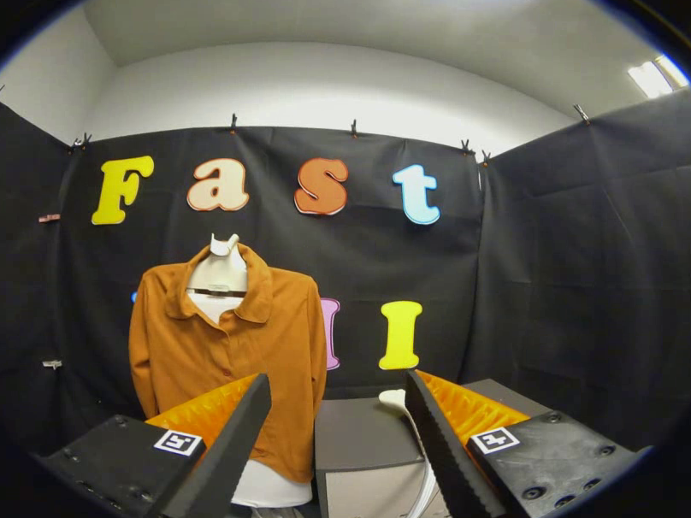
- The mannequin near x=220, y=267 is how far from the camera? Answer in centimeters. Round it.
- ~55 cm.
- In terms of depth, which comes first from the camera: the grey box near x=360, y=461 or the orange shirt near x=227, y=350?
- The grey box.
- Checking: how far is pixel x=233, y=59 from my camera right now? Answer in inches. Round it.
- ~48 in.
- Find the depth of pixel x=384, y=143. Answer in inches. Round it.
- ~43 in.
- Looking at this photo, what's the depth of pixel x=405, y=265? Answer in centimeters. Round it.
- ~103 cm.
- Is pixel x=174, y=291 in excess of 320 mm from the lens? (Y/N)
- Y.
